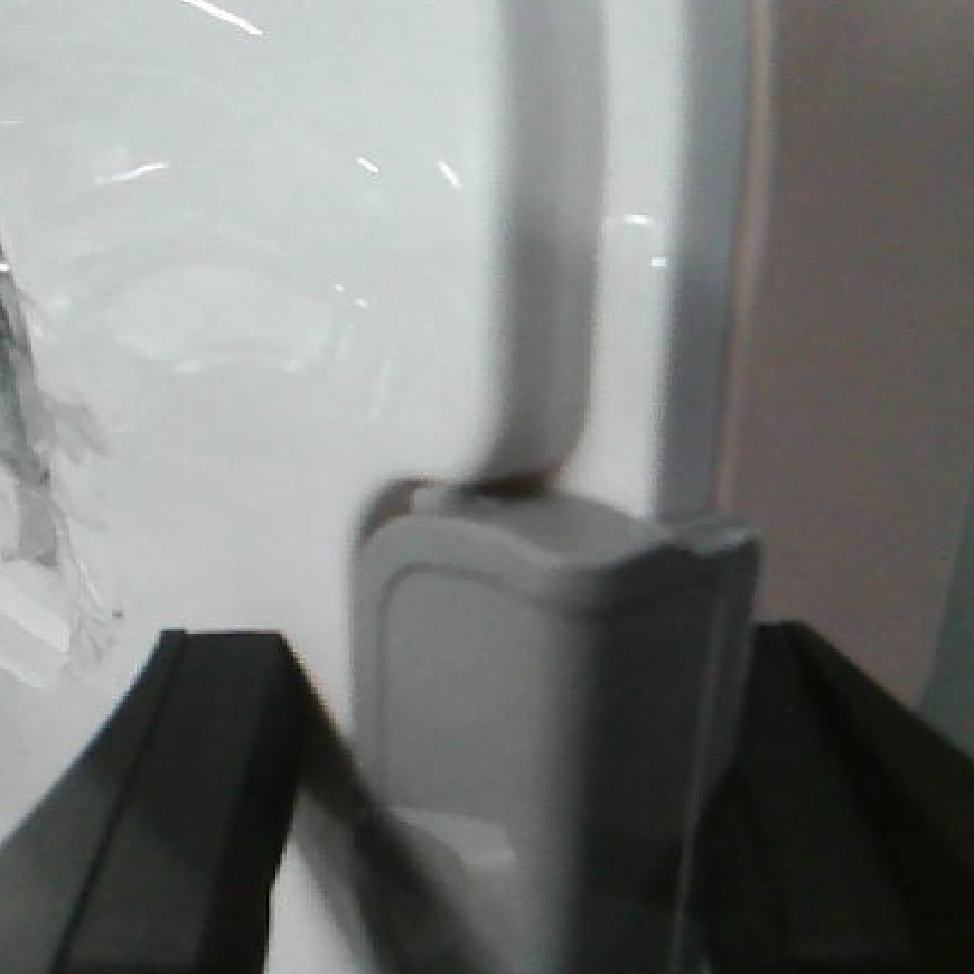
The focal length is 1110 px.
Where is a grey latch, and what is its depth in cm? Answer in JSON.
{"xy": [551, 643], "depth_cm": 7.8}
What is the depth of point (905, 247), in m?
0.099
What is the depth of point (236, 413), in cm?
11.2
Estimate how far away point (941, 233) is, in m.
0.102
